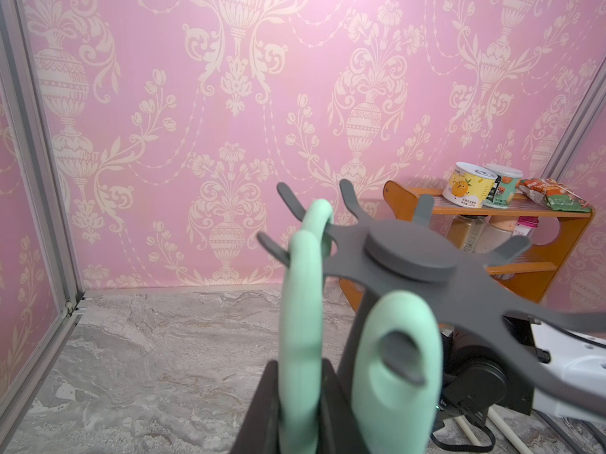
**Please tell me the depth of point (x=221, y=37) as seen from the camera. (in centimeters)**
45.9

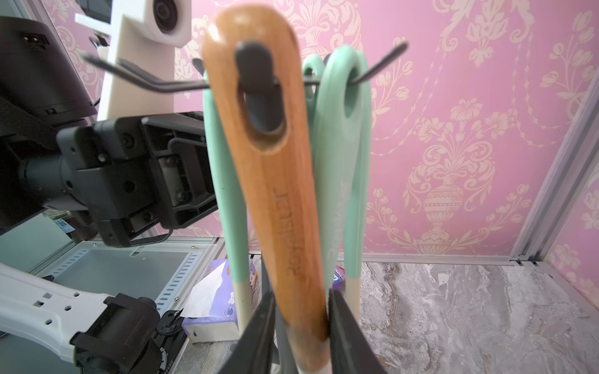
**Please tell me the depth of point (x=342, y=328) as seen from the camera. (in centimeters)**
6.6

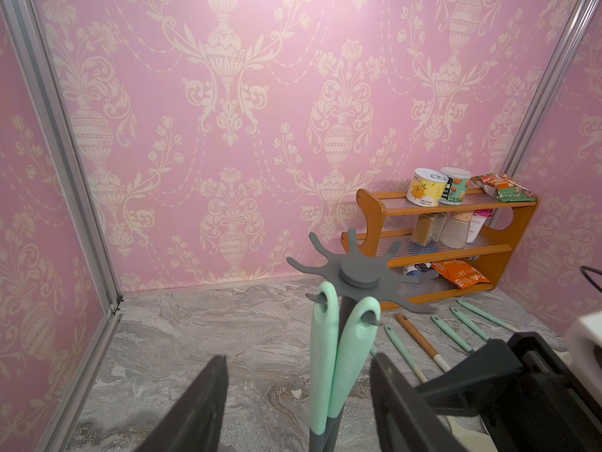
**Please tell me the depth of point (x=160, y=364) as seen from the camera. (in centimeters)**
52.7

